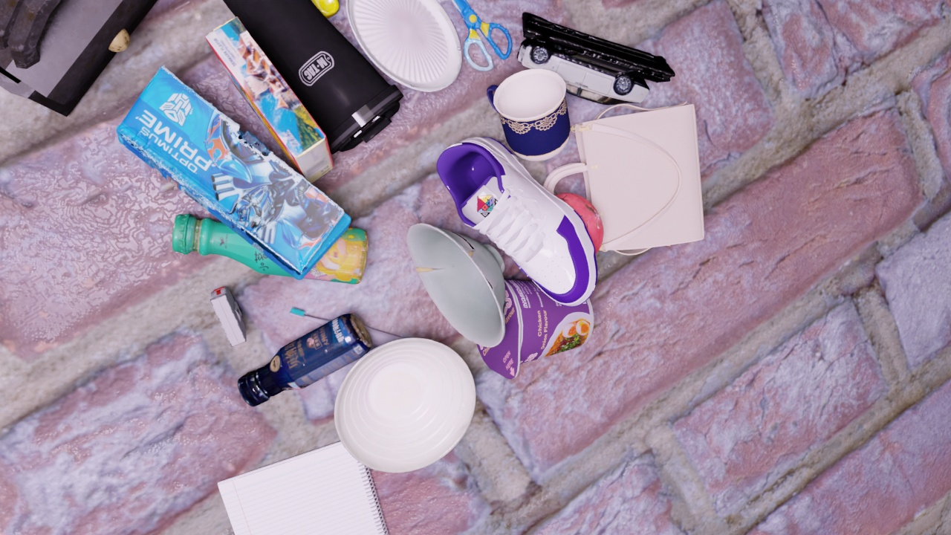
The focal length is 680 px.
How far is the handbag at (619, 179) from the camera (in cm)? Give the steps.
Opposite edges: (543, 182), (701, 182)
Actual span ≈ 20.6 cm
Apparent span = 701 - 543 = 158 px
Depth = focal length · actual span / apparent span = 680 · 20.6 / 158 = 88.7 cm
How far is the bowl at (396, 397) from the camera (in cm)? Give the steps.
Opposite edges: (334, 405), (475, 405)
Actual span ≈ 17.6 cm
Apparent span = 475 - 334 = 141 px
Depth = focal length · actual span / apparent span = 680 · 17.6 / 141 = 84.9 cm
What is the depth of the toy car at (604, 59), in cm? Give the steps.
Opposite edges: (522, 23), (675, 74)
Actual span ≈ 20.0 cm
Apparent span = √((675 - 522)² + (74 - 23)²) = 161 px
Depth = focal length · actual span / apparent span = 680 · 20.0 / 161 = 84.5 cm
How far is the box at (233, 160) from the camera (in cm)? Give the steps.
Opposite edges: (137, 98), (329, 248)
Actual span ≈ 25.6 cm
Apparent span = √((329 - 137)² + (248 - 98)²) = 244 px
Depth = focal length · actual span / apparent span = 680 · 25.6 / 244 = 71.3 cm
